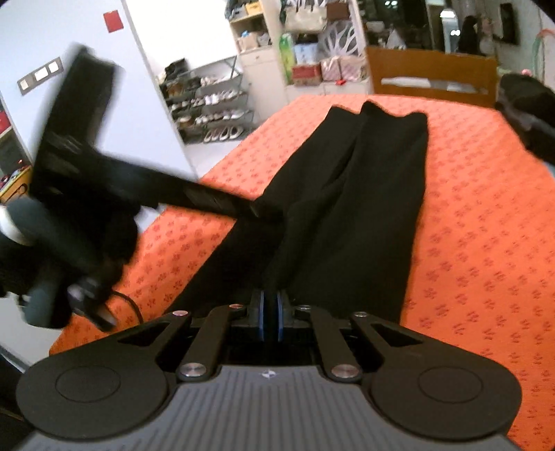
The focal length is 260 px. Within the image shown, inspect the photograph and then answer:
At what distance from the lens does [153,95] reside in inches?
47.82

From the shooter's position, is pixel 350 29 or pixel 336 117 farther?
pixel 350 29

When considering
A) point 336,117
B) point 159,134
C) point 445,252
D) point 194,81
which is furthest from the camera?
point 194,81

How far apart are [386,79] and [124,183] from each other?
77.9cm

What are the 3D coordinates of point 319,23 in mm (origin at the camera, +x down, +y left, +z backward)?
(-1888, -439, -1719)

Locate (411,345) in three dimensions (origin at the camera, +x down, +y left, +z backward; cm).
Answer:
(3.3, -4.1, -6.3)

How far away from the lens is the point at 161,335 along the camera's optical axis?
0.068 meters

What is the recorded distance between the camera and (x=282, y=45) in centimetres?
194.5

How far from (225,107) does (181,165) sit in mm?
1264

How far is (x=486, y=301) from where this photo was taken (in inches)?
6.47

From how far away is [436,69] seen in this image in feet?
1.716

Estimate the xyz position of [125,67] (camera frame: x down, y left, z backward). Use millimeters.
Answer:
(-899, 787, -1017)

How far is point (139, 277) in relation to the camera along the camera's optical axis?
266 millimetres

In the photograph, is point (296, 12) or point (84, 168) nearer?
point (84, 168)

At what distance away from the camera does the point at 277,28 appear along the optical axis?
1860 mm

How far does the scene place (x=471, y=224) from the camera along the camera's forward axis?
0.745ft

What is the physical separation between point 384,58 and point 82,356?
837mm

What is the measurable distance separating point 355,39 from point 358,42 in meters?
0.042

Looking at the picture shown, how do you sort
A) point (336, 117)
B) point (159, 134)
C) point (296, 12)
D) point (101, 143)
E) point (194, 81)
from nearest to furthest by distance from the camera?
point (336, 117)
point (101, 143)
point (159, 134)
point (296, 12)
point (194, 81)

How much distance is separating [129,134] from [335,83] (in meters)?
1.746

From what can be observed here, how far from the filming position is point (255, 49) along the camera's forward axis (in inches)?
77.94

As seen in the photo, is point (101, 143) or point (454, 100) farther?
point (101, 143)

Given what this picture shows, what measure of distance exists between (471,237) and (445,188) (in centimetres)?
8.4
